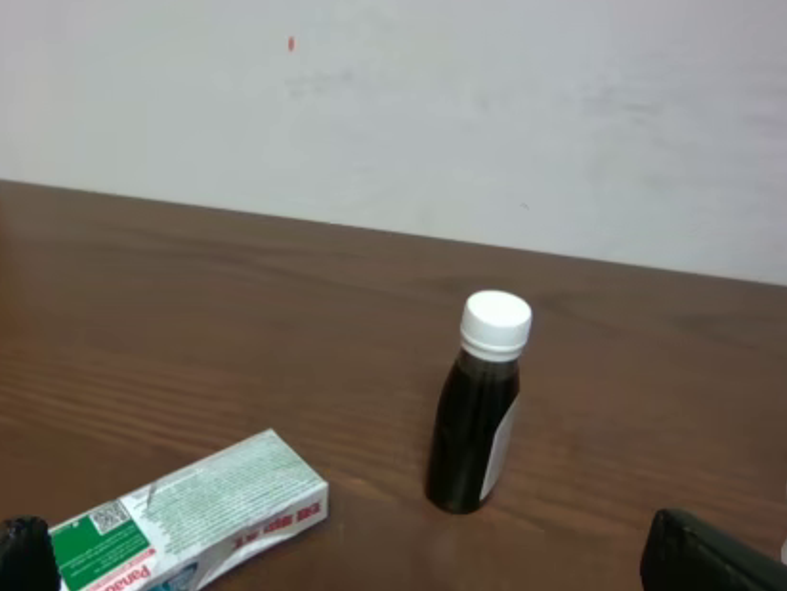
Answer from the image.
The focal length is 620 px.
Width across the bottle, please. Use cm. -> 3.4
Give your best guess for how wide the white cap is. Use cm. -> 2.9
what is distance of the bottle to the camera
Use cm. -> 28.7
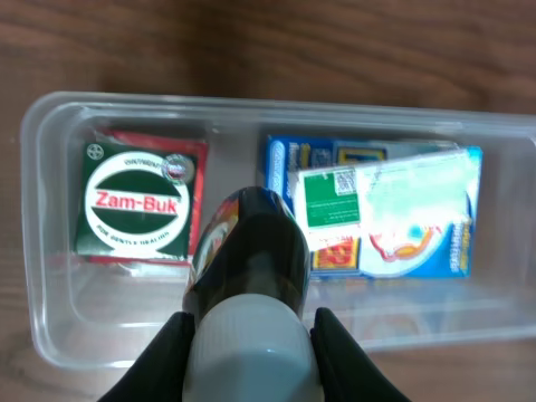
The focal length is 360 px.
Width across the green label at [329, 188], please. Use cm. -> 3.3
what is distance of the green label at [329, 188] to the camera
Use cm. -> 22.7
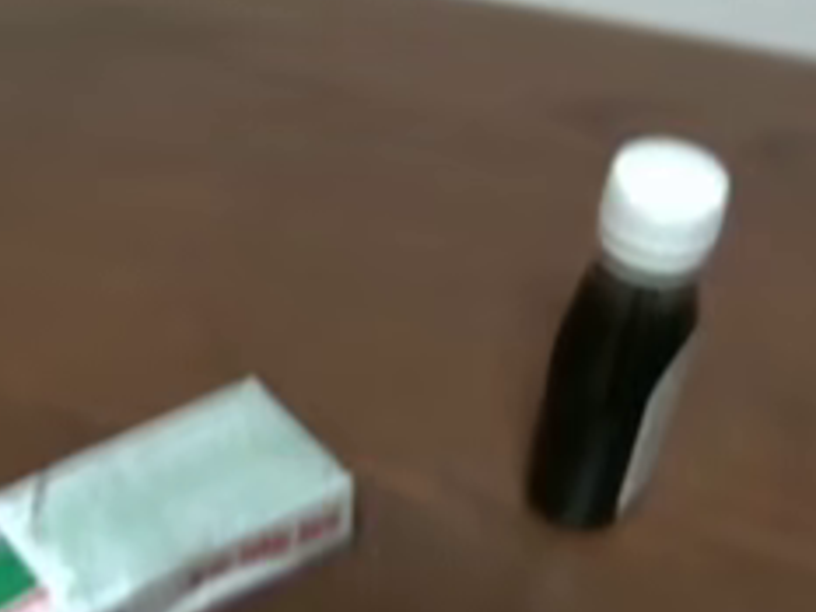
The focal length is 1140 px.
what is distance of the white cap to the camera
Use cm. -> 26.7
